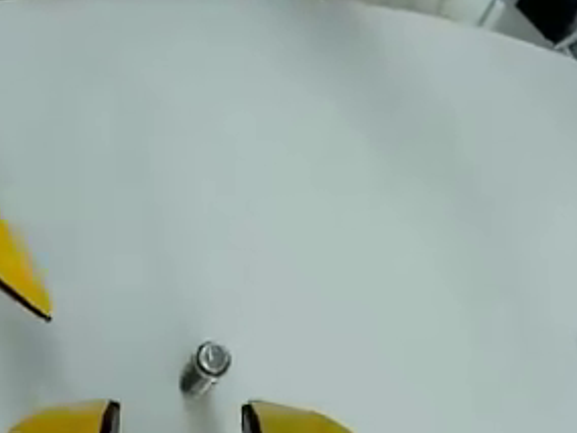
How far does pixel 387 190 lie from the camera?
1.107 ft

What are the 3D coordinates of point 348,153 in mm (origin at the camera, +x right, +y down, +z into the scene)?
(50, -50, 345)

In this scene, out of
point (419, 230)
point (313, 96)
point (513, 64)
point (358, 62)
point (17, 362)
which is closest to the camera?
point (17, 362)

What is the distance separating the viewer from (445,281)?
30.9cm

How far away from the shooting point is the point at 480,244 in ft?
1.136

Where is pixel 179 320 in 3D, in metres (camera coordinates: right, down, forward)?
(-0.057, 0.056, 0.223)

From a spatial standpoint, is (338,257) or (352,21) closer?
(338,257)

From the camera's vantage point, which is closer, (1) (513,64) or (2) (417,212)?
(2) (417,212)

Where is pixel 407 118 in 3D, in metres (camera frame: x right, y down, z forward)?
(0.119, -0.092, 0.401)

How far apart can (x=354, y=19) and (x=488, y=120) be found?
7.75 inches

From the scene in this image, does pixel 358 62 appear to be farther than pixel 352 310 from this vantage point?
Yes

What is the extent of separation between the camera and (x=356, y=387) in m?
0.236

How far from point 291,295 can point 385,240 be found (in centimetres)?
9.1

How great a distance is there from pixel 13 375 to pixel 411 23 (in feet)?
1.924

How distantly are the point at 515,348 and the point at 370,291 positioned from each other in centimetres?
14.2

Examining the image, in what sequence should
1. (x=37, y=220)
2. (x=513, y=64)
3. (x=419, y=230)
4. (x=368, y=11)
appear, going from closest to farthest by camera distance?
(x=37, y=220) → (x=419, y=230) → (x=368, y=11) → (x=513, y=64)

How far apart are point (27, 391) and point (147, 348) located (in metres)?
0.067

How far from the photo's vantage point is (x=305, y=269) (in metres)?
0.271

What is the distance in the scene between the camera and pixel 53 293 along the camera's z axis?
0.670 ft

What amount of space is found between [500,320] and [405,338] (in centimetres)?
10.4

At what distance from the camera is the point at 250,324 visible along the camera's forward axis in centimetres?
23.6

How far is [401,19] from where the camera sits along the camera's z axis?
0.531 meters

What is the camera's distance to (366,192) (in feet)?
1.079
